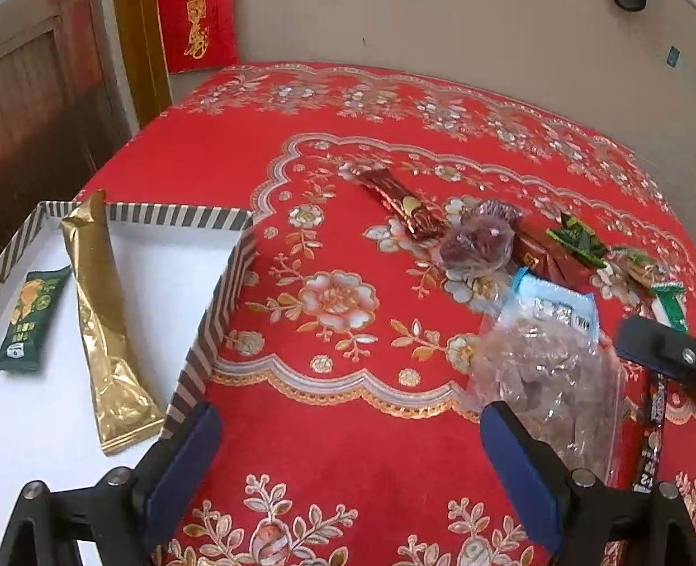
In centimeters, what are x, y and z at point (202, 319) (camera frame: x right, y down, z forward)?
(-7.1, 1.7, 15.6)

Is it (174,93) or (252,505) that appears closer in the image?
(252,505)

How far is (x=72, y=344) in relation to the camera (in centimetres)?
17.4

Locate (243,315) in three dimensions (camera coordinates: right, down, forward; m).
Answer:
(-0.064, 0.019, 0.202)

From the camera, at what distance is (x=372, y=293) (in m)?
0.22

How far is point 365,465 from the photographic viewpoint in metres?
0.15

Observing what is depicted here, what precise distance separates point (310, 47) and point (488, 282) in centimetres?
54.5

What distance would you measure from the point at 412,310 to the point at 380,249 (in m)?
0.05

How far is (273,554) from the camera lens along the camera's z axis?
0.12 m

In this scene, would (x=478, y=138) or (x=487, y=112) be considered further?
(x=487, y=112)

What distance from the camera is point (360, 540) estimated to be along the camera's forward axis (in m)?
0.13

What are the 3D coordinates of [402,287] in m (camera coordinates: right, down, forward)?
(0.036, 0.003, 0.225)

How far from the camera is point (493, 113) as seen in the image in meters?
0.45

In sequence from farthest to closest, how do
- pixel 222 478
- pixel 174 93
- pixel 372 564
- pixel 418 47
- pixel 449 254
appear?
pixel 174 93, pixel 418 47, pixel 449 254, pixel 222 478, pixel 372 564

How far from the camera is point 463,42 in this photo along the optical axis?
1.551ft

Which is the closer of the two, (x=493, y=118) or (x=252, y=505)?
(x=252, y=505)

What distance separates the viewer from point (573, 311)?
19.6 centimetres

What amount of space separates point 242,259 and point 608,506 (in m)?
0.20

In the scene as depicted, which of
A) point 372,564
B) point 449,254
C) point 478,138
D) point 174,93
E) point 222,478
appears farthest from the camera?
point 174,93

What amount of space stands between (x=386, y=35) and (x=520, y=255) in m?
0.49

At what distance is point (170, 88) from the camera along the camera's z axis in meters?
0.59

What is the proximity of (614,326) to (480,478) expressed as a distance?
0.18 meters

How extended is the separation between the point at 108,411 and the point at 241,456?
0.251ft
